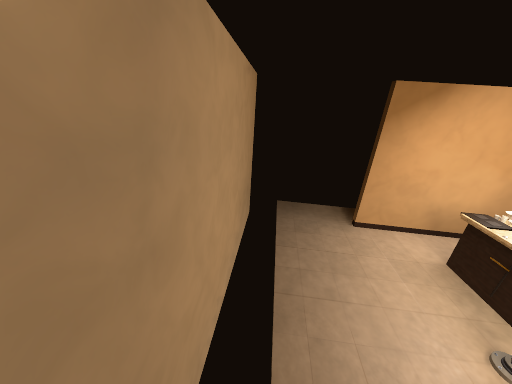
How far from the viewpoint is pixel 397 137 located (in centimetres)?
372.4

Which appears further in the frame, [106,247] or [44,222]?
[106,247]

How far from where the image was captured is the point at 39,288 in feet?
1.439

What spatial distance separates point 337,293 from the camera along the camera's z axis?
283.2 centimetres

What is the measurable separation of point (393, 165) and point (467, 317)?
8.157ft

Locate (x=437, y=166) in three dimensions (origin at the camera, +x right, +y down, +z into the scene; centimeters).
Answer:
(341.2, -47.9, 384.1)

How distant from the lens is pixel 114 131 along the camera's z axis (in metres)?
0.597

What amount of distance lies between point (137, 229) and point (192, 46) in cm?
93.1

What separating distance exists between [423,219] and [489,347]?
246.5 centimetres

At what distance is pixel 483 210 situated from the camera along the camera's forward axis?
4064 millimetres

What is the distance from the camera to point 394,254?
3701 millimetres

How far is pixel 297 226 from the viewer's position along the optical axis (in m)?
4.363

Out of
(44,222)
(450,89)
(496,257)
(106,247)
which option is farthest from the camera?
(450,89)

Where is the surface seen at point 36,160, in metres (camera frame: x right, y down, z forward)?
(-0.440, -0.063, 0.409)

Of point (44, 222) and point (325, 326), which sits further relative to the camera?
point (325, 326)

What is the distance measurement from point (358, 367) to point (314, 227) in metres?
2.550

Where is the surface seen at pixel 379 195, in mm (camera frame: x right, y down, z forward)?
(2525, 72, 4176)

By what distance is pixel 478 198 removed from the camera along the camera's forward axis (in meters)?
3.985

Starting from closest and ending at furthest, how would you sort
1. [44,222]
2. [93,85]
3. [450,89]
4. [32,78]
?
[32,78] < [44,222] < [93,85] < [450,89]

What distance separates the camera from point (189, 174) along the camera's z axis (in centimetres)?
116.4

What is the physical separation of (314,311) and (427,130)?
3632mm

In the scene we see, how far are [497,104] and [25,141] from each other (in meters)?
5.500

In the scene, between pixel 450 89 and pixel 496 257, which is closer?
pixel 496 257
